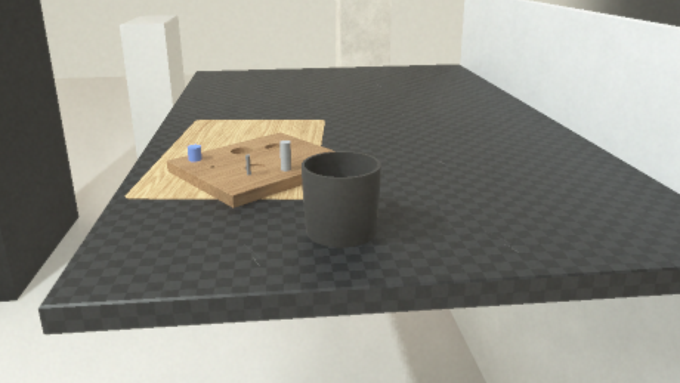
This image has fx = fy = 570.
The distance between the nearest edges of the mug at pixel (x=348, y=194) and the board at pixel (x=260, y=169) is 8 centimetres.
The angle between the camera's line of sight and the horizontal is 23 degrees.
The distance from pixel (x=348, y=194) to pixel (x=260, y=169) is 22 centimetres.
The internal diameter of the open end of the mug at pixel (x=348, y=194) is 7 centimetres.
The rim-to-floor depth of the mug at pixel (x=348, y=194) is 7 centimetres.
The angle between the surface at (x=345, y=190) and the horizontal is 89 degrees.
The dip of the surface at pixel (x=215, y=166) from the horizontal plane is 0 degrees.
